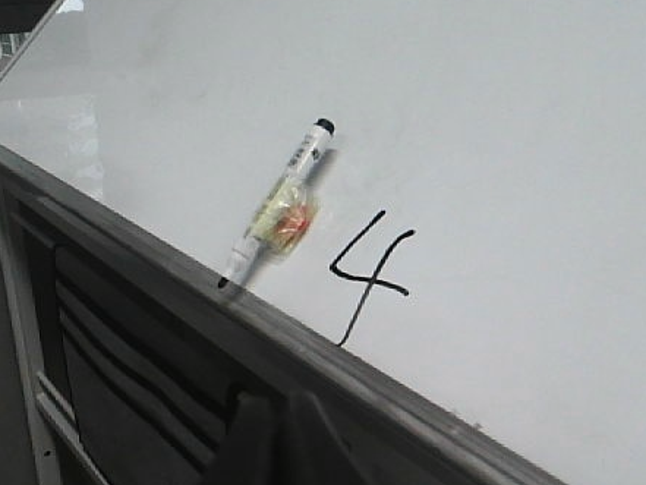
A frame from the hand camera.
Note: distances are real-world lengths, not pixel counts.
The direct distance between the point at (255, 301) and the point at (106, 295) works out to 35.2 centimeters.
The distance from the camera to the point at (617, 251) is 34.3 centimeters.
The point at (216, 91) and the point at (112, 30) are 25.9 centimeters apart.
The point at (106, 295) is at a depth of 75.0 centimeters.
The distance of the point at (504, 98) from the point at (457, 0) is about 10.7 centimeters.
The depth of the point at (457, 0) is 49.9 centimeters.
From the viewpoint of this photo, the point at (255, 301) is 45.3 centimeters away.
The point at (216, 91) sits 61.2 centimeters from the camera.
